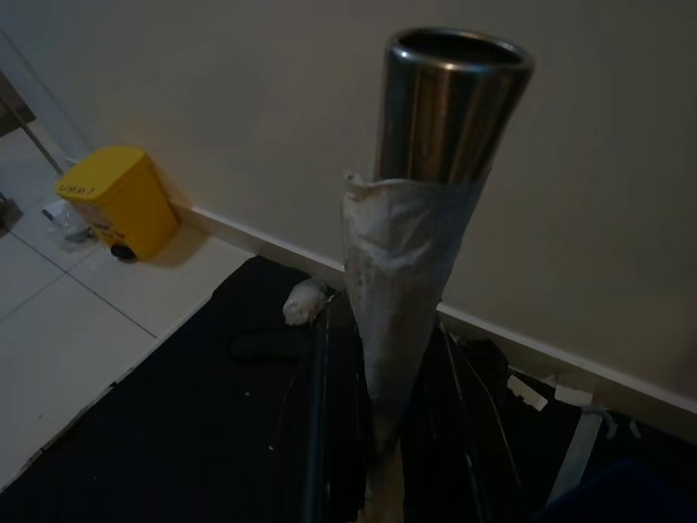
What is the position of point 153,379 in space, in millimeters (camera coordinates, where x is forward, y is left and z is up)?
(910, 409, -247)

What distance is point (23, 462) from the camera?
84.9 centimetres

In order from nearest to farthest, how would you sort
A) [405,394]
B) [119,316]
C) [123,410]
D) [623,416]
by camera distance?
1. [405,394]
2. [623,416]
3. [123,410]
4. [119,316]

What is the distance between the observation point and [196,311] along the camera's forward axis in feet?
3.37

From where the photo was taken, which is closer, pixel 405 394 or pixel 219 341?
pixel 405 394

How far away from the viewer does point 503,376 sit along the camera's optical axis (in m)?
0.73

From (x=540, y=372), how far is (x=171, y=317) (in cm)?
80.9

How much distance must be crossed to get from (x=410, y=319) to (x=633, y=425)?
802 millimetres

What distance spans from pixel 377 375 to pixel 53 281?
1424 mm

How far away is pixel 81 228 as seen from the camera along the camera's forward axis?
4.307ft

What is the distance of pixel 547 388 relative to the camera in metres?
0.74

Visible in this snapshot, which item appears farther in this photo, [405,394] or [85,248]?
[85,248]

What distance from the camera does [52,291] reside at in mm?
1190

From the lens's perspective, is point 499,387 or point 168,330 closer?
point 499,387

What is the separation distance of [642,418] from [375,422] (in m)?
0.80

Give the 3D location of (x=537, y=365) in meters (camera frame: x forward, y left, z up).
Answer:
(0.739, -0.326, -0.176)

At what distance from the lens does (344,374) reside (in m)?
0.07

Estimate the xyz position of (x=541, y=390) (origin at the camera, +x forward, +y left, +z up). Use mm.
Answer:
(740, -334, -220)

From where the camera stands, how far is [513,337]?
73.9cm

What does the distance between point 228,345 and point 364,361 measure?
0.91 m

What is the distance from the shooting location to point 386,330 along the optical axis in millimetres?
62

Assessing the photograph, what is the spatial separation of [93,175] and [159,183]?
162 mm

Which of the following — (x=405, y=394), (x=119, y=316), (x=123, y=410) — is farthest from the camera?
(x=119, y=316)
